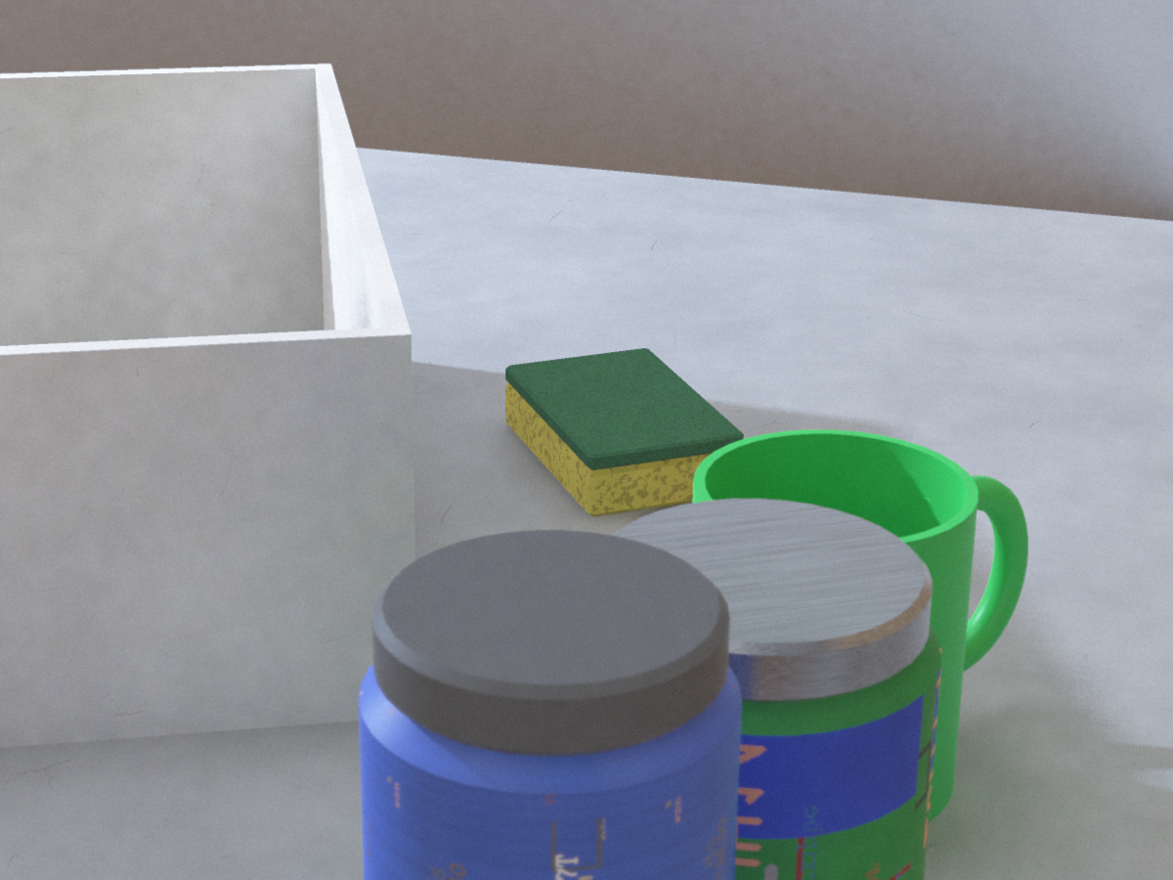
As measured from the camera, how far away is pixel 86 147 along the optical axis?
912mm

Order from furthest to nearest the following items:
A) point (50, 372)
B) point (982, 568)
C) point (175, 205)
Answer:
point (175, 205) > point (982, 568) > point (50, 372)

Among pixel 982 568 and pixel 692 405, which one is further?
pixel 692 405

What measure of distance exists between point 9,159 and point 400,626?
51.5 centimetres

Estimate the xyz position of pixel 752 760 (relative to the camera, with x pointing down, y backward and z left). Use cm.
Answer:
(7.0, -52.2, -3.6)

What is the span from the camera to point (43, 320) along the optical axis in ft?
3.070

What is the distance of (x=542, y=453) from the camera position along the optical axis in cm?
86.2

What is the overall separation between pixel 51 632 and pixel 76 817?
0.180ft

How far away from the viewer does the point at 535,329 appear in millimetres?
997

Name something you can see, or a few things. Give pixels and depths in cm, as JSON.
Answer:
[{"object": "sponge", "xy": [615, 427], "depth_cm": 83.7}]

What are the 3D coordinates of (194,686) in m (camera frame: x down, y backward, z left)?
(0.071, -0.682, 0.113)

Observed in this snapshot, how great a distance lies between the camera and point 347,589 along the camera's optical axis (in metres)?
0.678

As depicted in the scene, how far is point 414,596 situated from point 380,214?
2.275 feet

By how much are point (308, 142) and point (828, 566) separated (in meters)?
0.435

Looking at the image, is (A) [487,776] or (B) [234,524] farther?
(B) [234,524]

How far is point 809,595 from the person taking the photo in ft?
1.762

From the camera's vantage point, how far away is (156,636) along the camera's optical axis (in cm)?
67.3

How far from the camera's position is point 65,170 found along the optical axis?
91.4 centimetres
